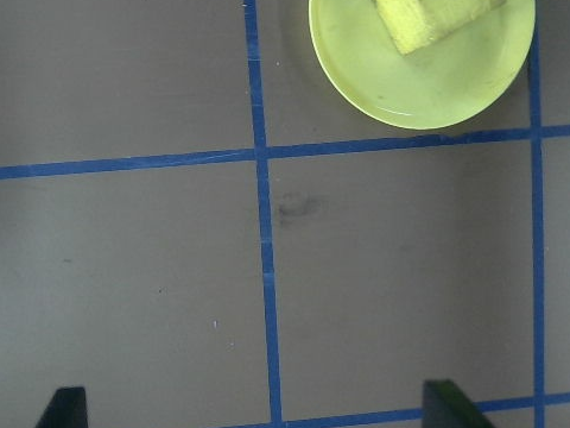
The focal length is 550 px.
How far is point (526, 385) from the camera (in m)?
0.49
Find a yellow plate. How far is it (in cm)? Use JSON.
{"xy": [435, 87], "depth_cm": 45.6}
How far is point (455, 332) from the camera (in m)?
0.48
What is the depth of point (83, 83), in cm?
44.2
